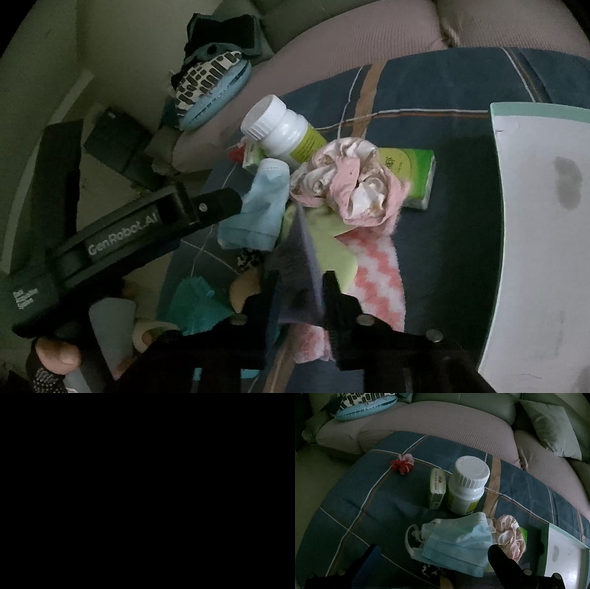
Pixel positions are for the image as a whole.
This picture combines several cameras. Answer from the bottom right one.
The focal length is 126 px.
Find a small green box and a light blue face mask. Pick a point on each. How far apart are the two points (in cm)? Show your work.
Small green box: pixel (437, 487), depth ≈ 17.9 cm
Light blue face mask: pixel (455, 542), depth ≈ 13.0 cm
Offset across the image ≈ 6.9 cm
Depth offset = 17.9 - 13.0 = 4.9 cm
Total distance = √(offset across the image² + depth offset²) = √(6.9² + 4.9²) = 8.5 cm
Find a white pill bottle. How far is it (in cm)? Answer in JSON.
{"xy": [467, 485], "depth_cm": 15.5}
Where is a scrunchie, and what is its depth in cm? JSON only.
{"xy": [508, 532], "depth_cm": 14.9}
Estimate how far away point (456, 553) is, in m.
0.125
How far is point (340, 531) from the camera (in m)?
0.189
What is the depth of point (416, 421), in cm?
42.7
